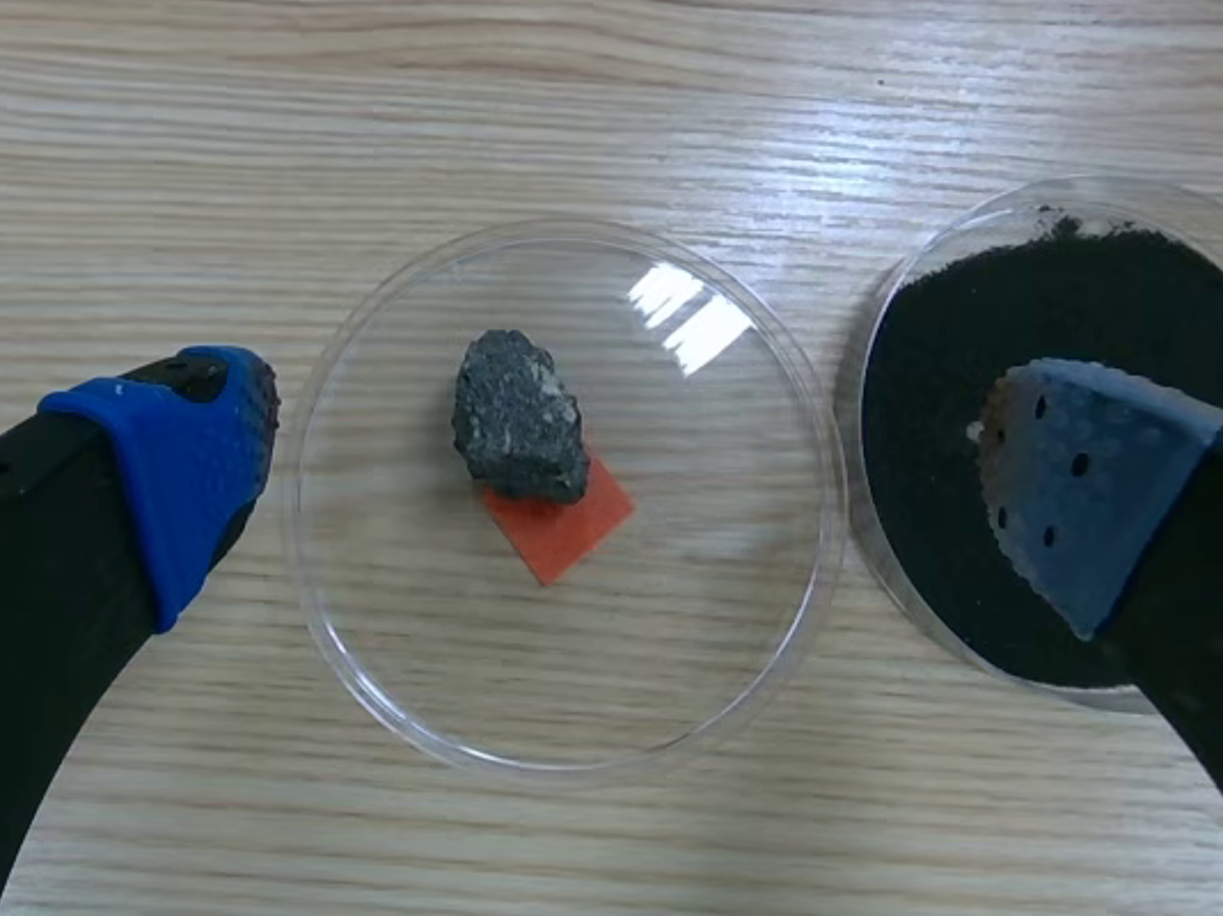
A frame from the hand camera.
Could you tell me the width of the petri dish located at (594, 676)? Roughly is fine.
About 0.10 m.
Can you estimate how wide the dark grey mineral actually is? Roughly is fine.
About 0.02 m.
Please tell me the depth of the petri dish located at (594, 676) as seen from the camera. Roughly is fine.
About 0.15 m.
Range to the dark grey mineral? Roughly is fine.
About 0.14 m.
